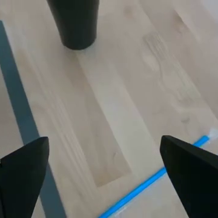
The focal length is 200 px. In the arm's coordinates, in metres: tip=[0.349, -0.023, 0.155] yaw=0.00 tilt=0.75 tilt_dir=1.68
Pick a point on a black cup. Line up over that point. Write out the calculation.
Black cup: pixel (73, 23)
Spot straight below the gripper: (104, 169)
Offset right in the image ≈ -0.034 m
Offset up in the image ≈ 0.178 m
Image right, in the arm's axes = (cos(yaw), sin(yaw)) = (cos(0.00), sin(0.00)) = (1.000, 0.000)
Image up, in the arm's axes = (-sin(yaw), cos(yaw)) = (0.000, 1.000)
Move = offset right × image right + offset up × image up = -0.034 × (1.000, 0.000) + 0.178 × (0.000, 1.000) = (-0.034, 0.178) m
New position = tip + move = (0.349, -0.023) + (-0.034, 0.178) = (0.315, 0.155) m
Length of the move = √((-0.034)² + 0.178²) = 0.181 m
Lined up before the move (within 0.02 m)? 0.181 ≥ 0.02, so no
